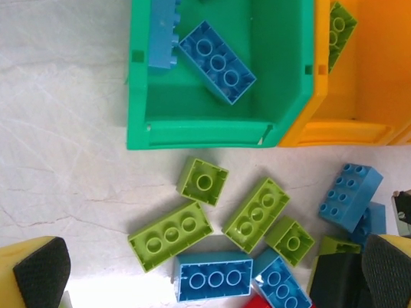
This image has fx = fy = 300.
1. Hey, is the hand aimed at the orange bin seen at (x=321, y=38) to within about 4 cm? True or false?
false
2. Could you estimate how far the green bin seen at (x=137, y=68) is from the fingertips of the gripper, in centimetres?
11.6 cm
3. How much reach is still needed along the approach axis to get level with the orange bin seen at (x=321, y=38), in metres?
0.144 m
